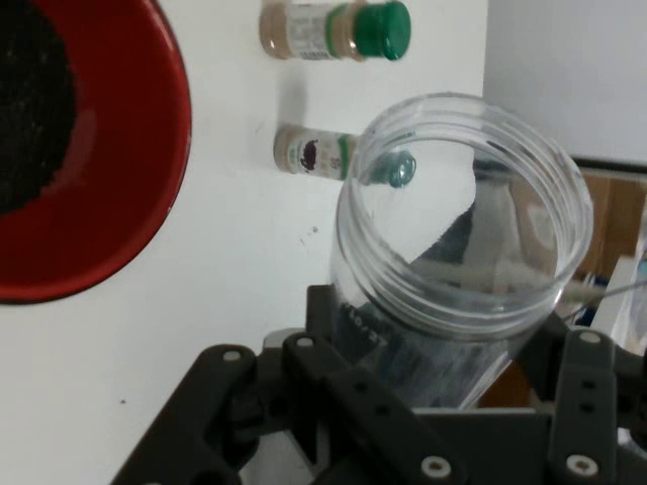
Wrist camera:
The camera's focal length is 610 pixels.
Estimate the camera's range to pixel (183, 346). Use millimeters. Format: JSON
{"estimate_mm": 424}
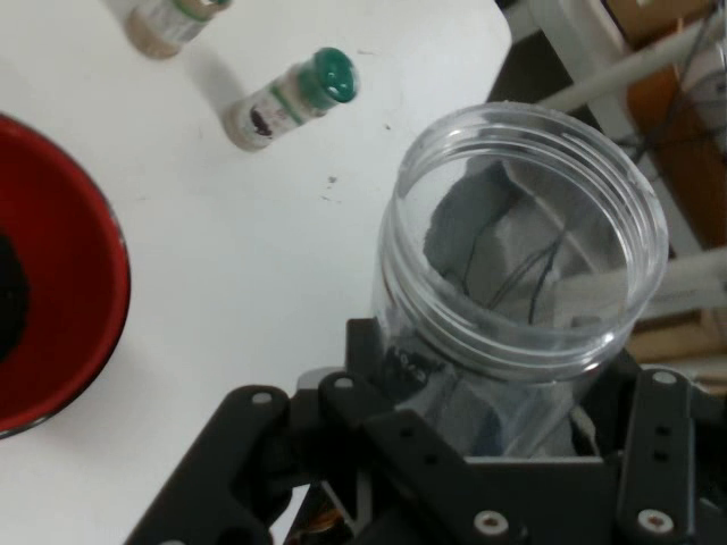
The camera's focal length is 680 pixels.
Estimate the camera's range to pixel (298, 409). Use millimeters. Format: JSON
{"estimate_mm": 146}
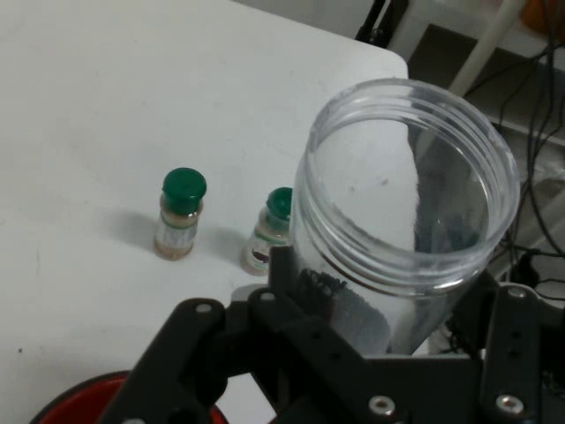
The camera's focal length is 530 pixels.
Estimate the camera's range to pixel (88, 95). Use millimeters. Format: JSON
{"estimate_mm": 614}
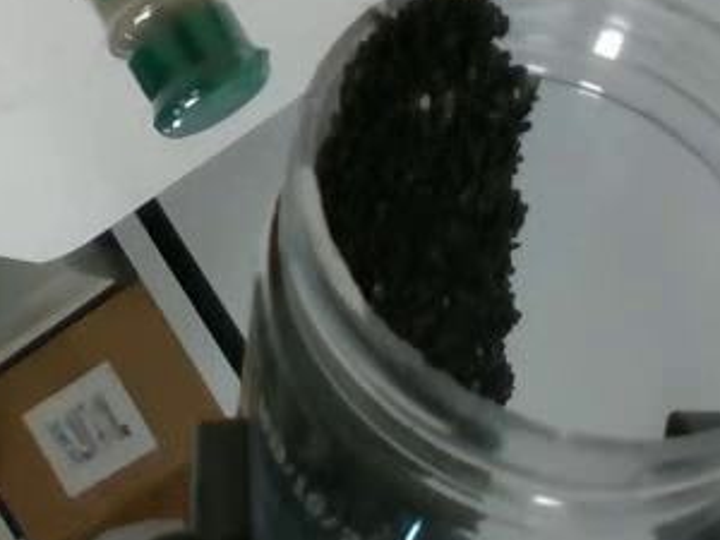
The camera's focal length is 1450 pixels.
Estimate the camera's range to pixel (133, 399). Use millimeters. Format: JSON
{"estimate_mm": 1336}
